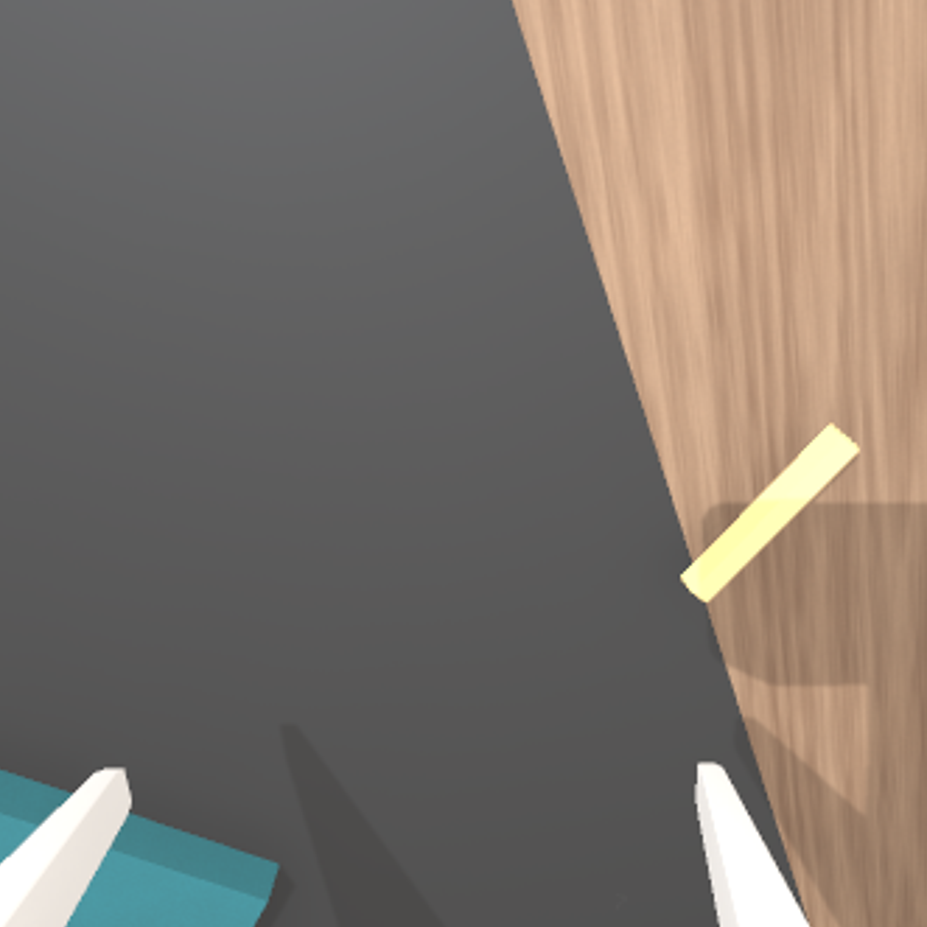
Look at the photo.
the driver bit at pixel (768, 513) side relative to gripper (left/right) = right
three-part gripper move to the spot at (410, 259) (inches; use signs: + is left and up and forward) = (0, 3, 2)
